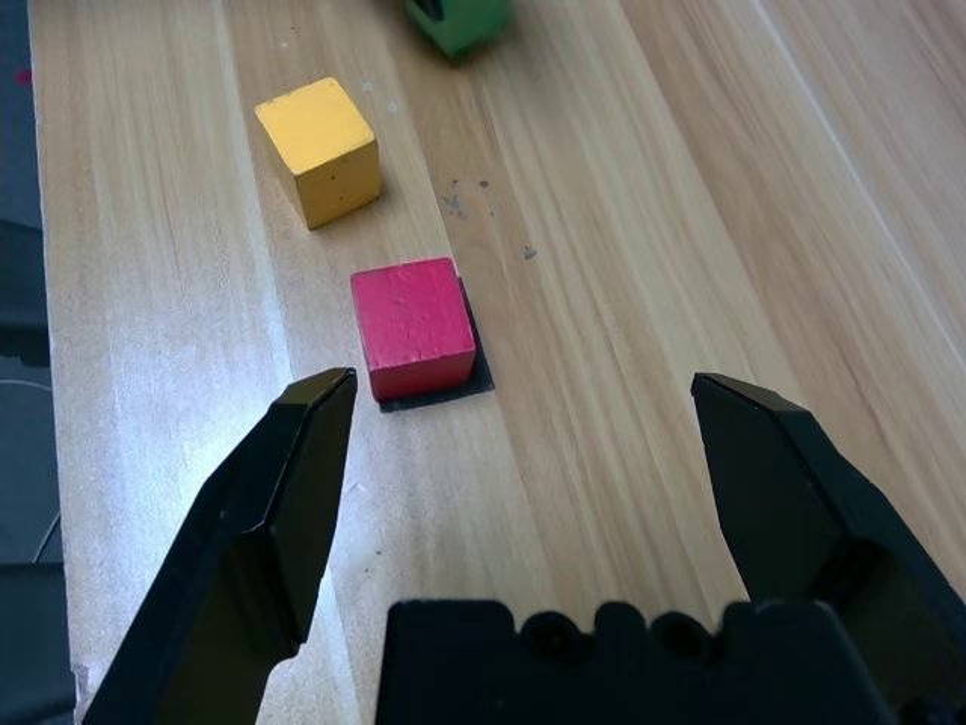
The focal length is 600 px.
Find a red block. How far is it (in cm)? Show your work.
Pixel: (412, 325)
Opposite edges: (403, 264), (429, 392)
Size in the image = sqrt((429 - 403)^2 + (392 - 264)^2) = 131 px
Actual size: about 5.2 cm
Distance = focal length * actual size / size in the image = 600 * 5.2 / 131 = 23.8 cm
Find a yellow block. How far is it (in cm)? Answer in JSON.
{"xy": [319, 148], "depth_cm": 24.1}
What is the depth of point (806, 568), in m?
0.086
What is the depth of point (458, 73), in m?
0.314
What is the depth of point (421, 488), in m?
0.235
